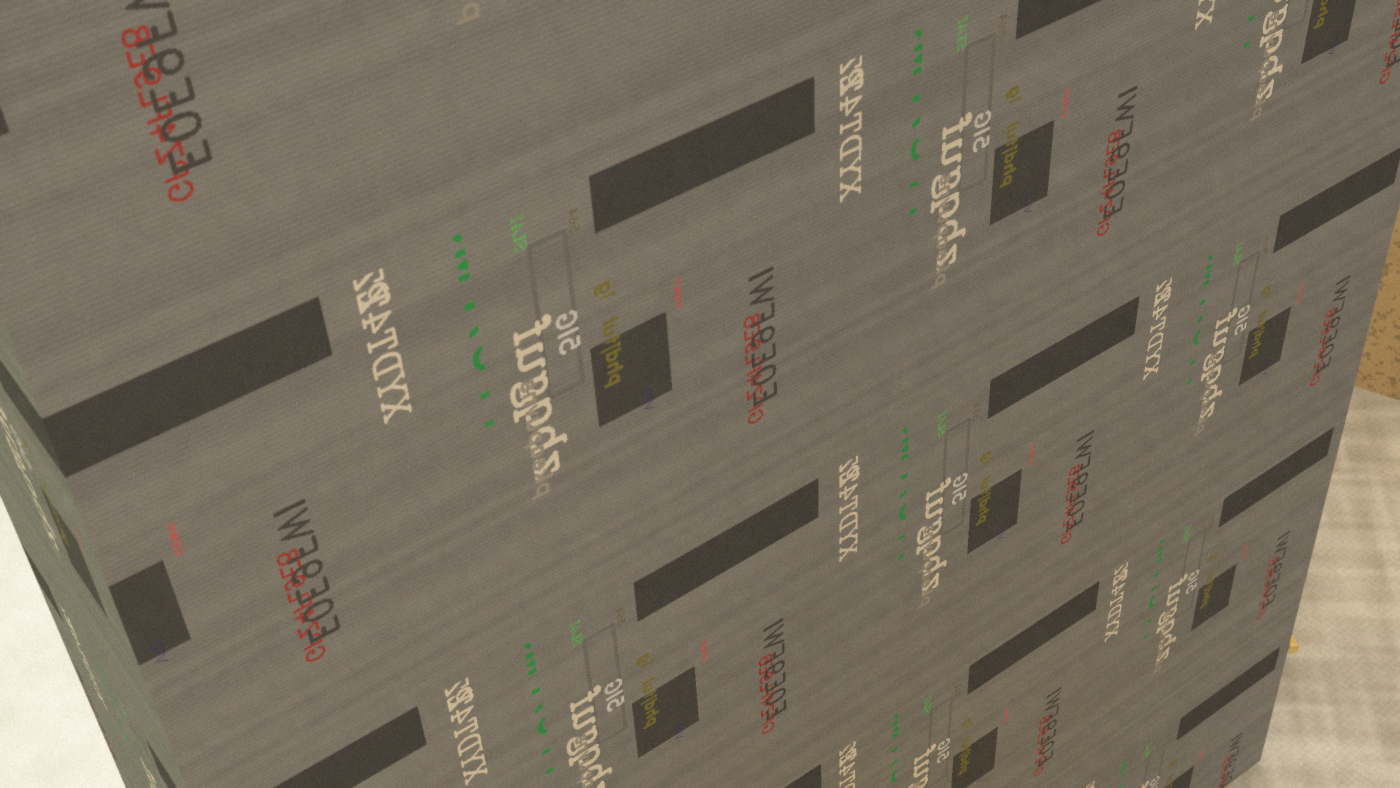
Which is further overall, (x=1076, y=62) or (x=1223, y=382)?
(x=1223, y=382)

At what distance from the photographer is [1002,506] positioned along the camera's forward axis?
262 millimetres

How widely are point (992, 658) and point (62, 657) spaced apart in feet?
3.88

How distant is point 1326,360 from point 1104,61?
4.18 inches

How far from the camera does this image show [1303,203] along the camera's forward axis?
0.888 ft

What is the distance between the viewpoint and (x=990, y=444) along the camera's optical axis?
0.825 feet

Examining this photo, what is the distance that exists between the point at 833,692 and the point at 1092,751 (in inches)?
3.51

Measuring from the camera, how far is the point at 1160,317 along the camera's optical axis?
262 millimetres

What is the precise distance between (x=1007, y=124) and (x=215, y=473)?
104 mm

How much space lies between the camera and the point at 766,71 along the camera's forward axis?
18.6cm

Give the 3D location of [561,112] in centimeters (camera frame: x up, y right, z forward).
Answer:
(2.7, -1.3, 17.2)

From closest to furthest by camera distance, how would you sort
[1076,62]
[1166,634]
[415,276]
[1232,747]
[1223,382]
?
1. [415,276]
2. [1076,62]
3. [1223,382]
4. [1166,634]
5. [1232,747]

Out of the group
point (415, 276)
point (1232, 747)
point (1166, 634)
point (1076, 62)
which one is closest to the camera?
point (415, 276)

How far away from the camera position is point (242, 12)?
14.6 centimetres

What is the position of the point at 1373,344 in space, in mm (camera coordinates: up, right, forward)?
(13, 177, 467)

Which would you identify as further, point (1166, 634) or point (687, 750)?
point (1166, 634)

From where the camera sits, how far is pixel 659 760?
0.24 metres

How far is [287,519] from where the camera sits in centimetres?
17.8

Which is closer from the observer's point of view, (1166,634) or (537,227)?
(537,227)

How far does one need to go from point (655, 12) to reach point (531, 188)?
21 millimetres

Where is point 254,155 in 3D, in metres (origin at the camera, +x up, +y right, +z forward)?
(0.021, -0.039, 0.154)

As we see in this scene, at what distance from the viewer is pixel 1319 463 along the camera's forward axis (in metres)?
0.32
